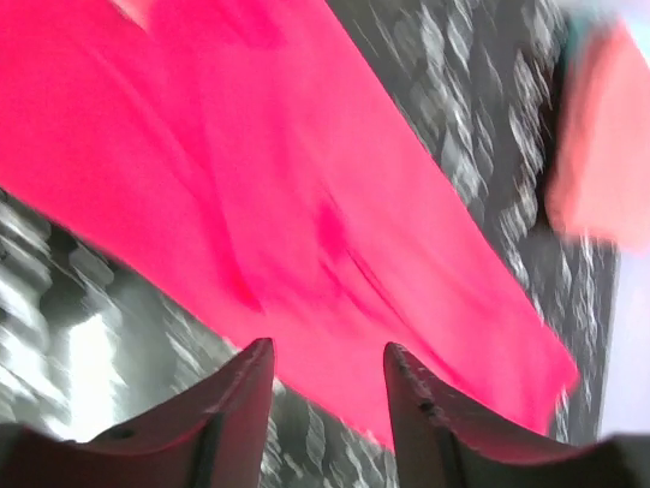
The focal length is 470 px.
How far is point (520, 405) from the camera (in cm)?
52.6
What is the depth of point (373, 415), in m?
0.381
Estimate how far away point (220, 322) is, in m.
0.289
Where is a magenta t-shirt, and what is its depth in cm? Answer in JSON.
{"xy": [273, 206], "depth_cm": 29.9}
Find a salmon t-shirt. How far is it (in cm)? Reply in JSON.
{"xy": [614, 132], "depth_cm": 49.5}
